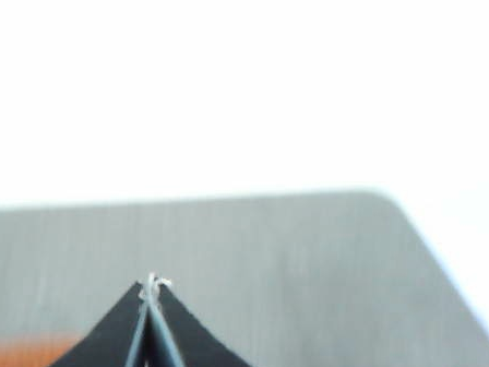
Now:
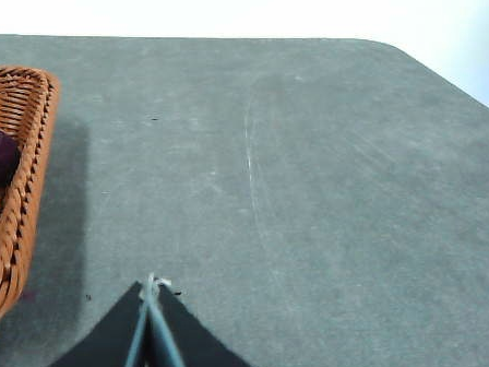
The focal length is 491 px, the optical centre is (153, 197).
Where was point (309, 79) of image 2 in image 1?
[315, 257]
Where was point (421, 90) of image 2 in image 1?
[418, 271]
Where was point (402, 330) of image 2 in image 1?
out of view
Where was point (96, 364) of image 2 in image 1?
on the gripper
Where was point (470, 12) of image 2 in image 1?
[473, 158]
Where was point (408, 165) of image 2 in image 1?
out of view
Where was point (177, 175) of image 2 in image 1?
out of view
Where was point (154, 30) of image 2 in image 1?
[174, 184]
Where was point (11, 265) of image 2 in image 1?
out of view
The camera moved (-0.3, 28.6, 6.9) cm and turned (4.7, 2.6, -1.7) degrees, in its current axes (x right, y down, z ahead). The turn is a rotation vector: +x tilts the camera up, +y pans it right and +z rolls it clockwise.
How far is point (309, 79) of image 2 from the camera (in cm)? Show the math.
Same point in image 1: (315, 257)
Lens distortion: small
With the camera's turn undone = (315, 257) rotated by (-4.7, -2.6, 1.7) degrees = (290, 302)
Disparity in y = 302 − 79 = 223 px
Pixels from centre = 302 − 197 = 105 px
Depth = (focal length × move down − pixels from centre × move ahead) / disparity = (491 × 28.6 − 105 × 6.9) / 223 = (14042.6 − 724.5) / 223 = 13318.1 / 223 = 59.7 cm
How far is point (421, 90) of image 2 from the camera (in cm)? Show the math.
Same point in image 1: (418, 271)
Lens distortion: small
With the camera's turn undone = (418, 271) rotated by (-4.7, -2.6, 1.7) degrees = (391, 318)
Disparity in y = 318 − 90 = 228 px
Pixels from centre = 318 − 197 = 121 px
Depth = (focal length × move down − pixels from centre × move ahead) / disparity = (491 × 28.6 − 121 × 6.9) / 228 = (14042.6 − 834.9) / 228 = 13207.7 / 228 = 57.9 cm
